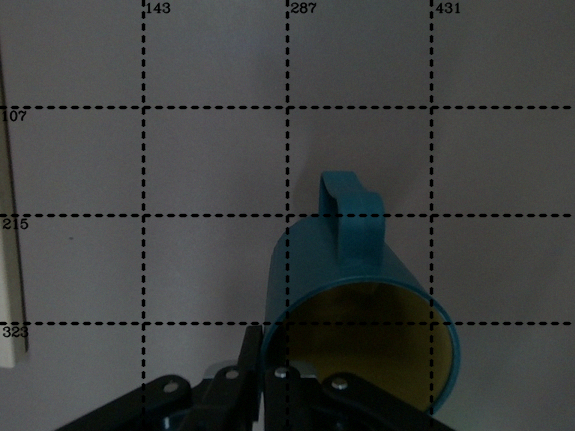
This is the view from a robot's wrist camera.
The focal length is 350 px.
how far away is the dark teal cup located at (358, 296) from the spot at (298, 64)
158 mm
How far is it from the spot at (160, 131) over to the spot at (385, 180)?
168 mm
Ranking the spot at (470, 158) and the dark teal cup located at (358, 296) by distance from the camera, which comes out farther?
the spot at (470, 158)
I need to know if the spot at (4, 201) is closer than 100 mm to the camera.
no
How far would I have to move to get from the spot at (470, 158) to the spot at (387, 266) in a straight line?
169 mm
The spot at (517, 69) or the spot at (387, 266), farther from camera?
the spot at (517, 69)
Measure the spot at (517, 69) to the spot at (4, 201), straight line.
375 mm
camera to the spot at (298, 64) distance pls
231 mm
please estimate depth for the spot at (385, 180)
262 mm
